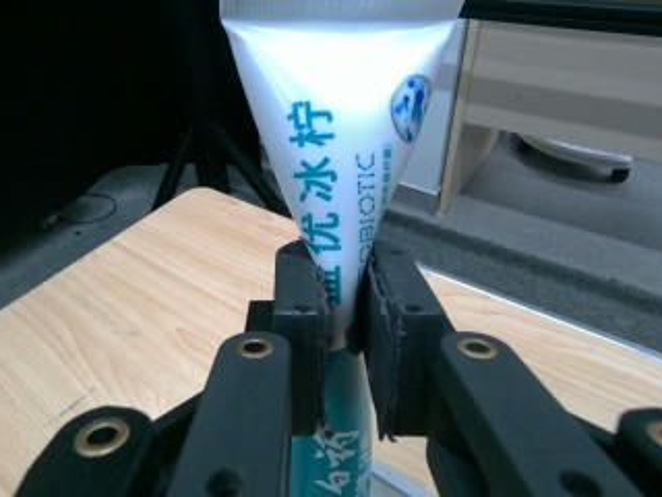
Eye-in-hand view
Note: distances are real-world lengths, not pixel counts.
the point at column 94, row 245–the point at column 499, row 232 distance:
132 cm
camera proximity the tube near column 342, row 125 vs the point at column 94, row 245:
the tube near column 342, row 125
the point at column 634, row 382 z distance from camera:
35 cm
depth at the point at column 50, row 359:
36 cm
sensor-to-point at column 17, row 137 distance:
122 cm
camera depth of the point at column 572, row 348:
37 cm
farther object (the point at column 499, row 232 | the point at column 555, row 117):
the point at column 499, row 232
